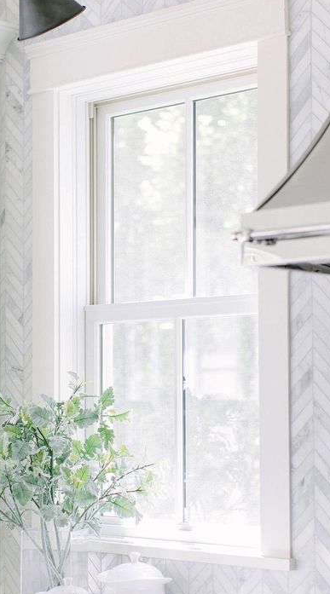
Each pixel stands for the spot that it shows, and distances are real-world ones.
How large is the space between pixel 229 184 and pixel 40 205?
613mm

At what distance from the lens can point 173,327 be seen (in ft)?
9.66

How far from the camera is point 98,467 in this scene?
301cm

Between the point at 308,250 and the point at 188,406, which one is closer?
the point at 308,250

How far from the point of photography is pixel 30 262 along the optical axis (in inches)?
126

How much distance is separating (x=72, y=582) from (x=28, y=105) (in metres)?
1.42

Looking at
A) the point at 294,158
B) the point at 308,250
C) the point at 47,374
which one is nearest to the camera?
the point at 308,250

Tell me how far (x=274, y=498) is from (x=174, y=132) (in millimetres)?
1076

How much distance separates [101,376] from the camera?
3.12 meters

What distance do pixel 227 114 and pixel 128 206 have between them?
0.42 meters

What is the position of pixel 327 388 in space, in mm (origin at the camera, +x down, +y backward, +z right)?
(216, -2512, 385)

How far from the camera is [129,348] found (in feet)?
10.1

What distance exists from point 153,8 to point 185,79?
8.2 inches

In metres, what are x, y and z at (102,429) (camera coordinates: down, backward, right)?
(0.35, -2.79, -0.16)

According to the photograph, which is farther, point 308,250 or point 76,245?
point 76,245

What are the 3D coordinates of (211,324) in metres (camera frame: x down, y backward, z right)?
(0.07, -2.88, 0.12)

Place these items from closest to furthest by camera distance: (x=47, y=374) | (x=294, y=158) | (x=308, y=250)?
(x=308, y=250) → (x=294, y=158) → (x=47, y=374)

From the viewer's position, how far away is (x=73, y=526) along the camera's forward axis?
275 cm

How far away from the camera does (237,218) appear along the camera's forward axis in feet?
9.35

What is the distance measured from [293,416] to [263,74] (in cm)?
85

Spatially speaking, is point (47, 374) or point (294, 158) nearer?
point (294, 158)

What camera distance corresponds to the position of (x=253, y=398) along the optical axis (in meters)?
2.77

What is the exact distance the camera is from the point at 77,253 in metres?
3.16
